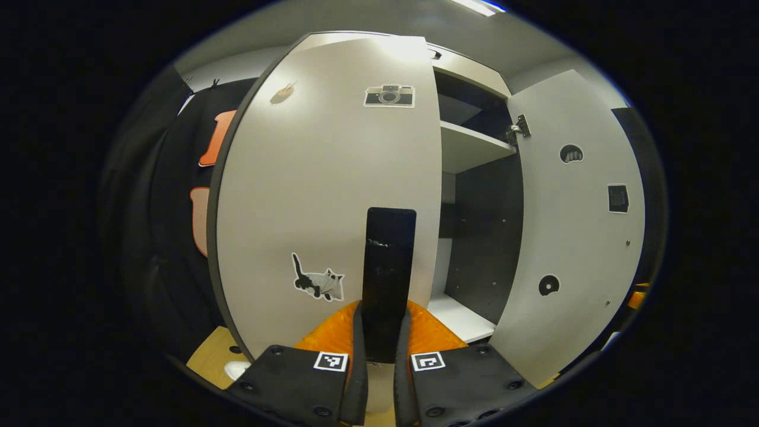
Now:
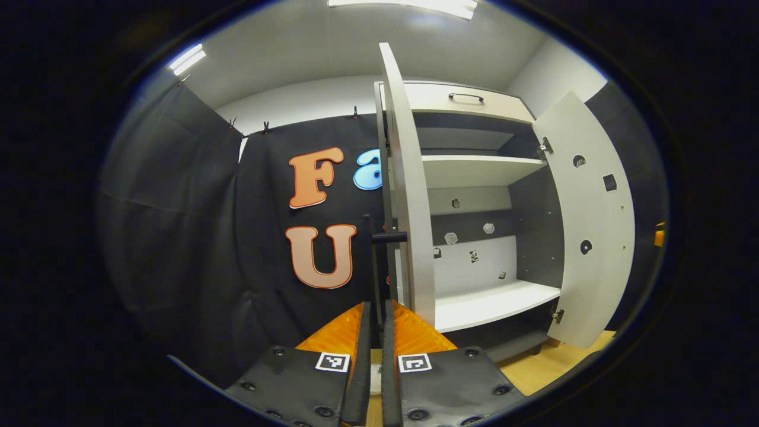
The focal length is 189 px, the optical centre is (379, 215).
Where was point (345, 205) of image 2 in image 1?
hidden
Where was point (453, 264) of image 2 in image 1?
hidden
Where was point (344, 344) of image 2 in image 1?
on the gripper
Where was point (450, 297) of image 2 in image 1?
hidden
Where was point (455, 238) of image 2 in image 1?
hidden
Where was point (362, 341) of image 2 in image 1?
on the gripper
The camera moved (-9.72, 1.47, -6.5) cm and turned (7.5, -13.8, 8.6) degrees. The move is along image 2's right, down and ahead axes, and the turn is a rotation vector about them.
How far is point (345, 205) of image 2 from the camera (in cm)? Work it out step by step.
Same point in image 1: hidden, so can't triangulate
Depth ≈ 76.7 cm
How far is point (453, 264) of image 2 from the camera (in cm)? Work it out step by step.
Same point in image 1: hidden, so can't triangulate
Depth ≈ 66.6 cm
